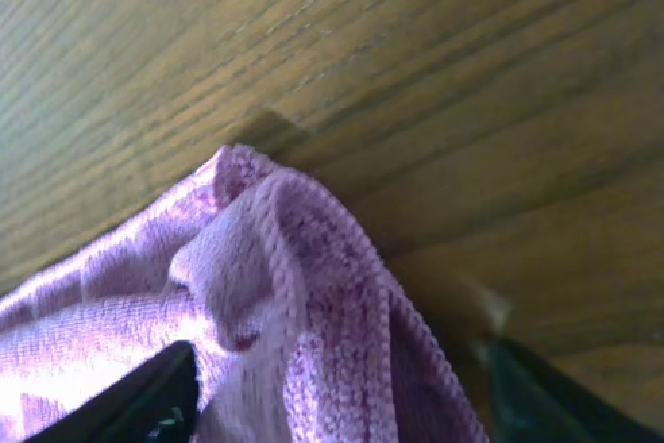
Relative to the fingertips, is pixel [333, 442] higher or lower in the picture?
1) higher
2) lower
2
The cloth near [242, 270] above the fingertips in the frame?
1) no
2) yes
2
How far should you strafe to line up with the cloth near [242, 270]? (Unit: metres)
left: 0.020 m
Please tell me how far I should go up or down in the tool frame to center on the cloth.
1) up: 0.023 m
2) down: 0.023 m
1
